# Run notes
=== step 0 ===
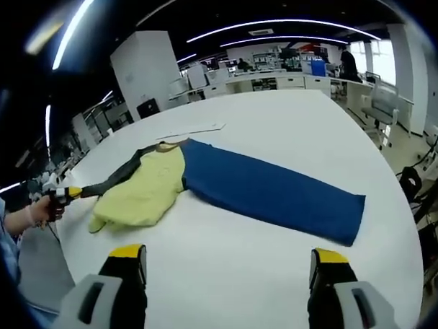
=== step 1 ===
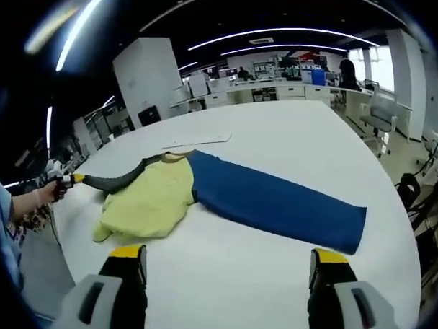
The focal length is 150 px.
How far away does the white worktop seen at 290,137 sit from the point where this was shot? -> 41.6 cm
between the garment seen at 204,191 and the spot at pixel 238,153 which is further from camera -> the spot at pixel 238,153
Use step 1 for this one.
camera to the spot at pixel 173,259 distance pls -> 18.6 cm
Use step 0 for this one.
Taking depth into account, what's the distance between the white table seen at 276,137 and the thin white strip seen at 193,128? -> 33.0 cm
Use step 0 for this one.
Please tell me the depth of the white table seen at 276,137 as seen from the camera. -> 35.2 cm
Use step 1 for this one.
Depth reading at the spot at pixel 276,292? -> 11.6 cm
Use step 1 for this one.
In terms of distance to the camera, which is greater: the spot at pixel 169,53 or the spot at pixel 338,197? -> the spot at pixel 169,53
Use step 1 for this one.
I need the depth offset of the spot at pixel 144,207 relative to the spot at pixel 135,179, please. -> -14.8 cm
